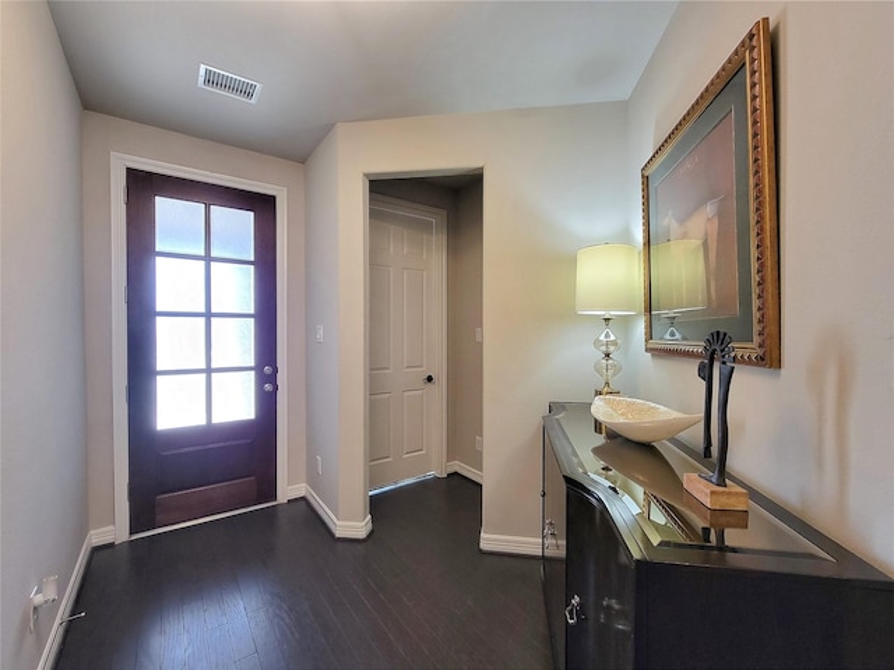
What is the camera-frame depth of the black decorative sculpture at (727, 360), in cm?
77.1
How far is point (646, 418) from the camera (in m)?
1.122
